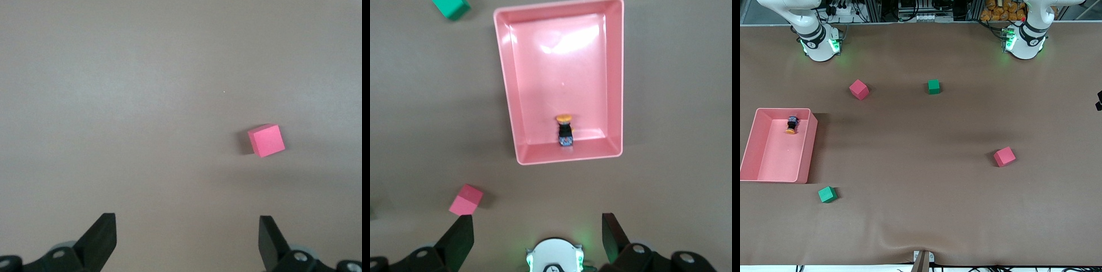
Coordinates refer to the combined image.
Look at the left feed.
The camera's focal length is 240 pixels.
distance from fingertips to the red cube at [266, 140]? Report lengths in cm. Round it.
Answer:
The fingertips are 42 centimetres from the red cube at [266, 140].
